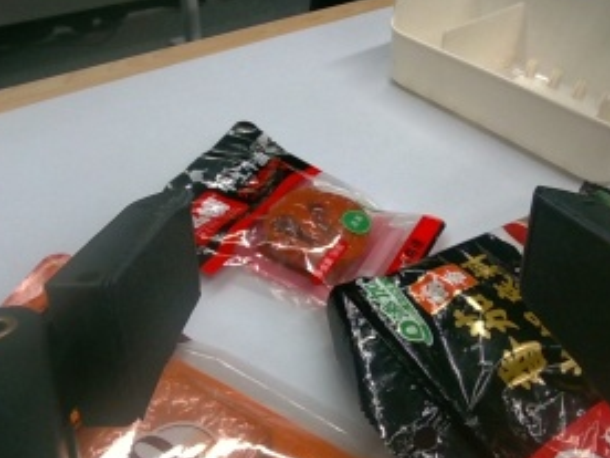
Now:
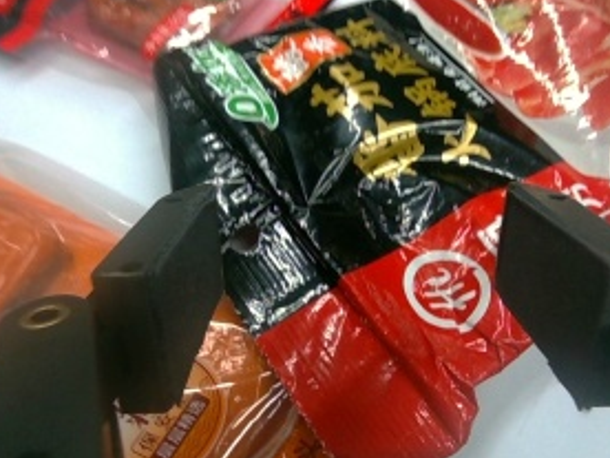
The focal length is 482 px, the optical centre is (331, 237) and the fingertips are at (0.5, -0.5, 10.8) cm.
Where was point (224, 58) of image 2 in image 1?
[387, 289]
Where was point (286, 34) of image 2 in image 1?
[428, 269]
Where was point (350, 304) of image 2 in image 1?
out of view
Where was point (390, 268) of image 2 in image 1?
out of view
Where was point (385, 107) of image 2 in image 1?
[514, 329]
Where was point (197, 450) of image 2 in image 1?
out of view
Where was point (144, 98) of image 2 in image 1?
[308, 311]
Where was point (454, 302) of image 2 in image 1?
out of view
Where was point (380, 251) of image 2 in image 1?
[532, 449]
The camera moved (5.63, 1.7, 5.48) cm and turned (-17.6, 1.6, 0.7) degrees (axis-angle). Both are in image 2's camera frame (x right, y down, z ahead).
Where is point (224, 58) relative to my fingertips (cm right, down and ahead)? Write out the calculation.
Match in image 1: (387, 289)
Lens distortion: small
Without the rotation = (387, 289) rotated by (17.6, -1.6, -0.7) degrees = (374, 139)
Shift in x = 374 - 224 = 150 px
Pixels from centre = 374 - 331 = 43 px
Depth = (focal length * move right - pixels from centre * move ahead) / shift = (482 * 5.63 - 43 * 5.48) / 150 = (2713.66 - 235.64) / 150 = 2478.02 / 150 = 16.5 cm
Right of the camera = (x - centre x) * depth / focal length = (224 - 331) * 16.5 / 482 = -3.7 cm
Down from the camera = (y - centre y) * depth / focal length = (58 - 237) * 16.5 / 482 = -6.1 cm
From the fingertips = (right, down, depth) - fingertips = (-3.7, -6.1, 16.5) - (0.5, -0.5, 10.8) = (-4.2, -5.6, 5.7) cm
Between the fingers? no
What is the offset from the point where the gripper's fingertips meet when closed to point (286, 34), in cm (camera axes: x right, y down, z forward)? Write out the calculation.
Match in image 1: (428, 269)
Lens distortion: small
Without the rotation = (428, 269) rotated by (17.6, -1.6, -0.7) degrees = (416, 118)
Shift in x = 416 - 286 = 130 px
Pixels from centre = 416 - 331 = 85 px
Depth = (focal length * move right - pixels from centre * move ahead) / shift = (482 * 5.63 - 85 * 5.48) / 130 = (2713.66 - 465.8) / 130 = 2247.86 / 130 = 17.3 cm
Right of the camera = (x - centre x) * depth / focal length = (286 - 331) * 17.3 / 482 = -1.6 cm
Down from the camera = (y - centre y) * depth / focal length = (34 - 237) * 17.3 / 482 = -7.3 cm
From the fingertips = (right, down, depth) - fingertips = (-1.6, -7.3, 17.3) - (0.5, -0.5, 10.8) = (-2.1, -6.8, 6.5) cm
Between the fingers? no
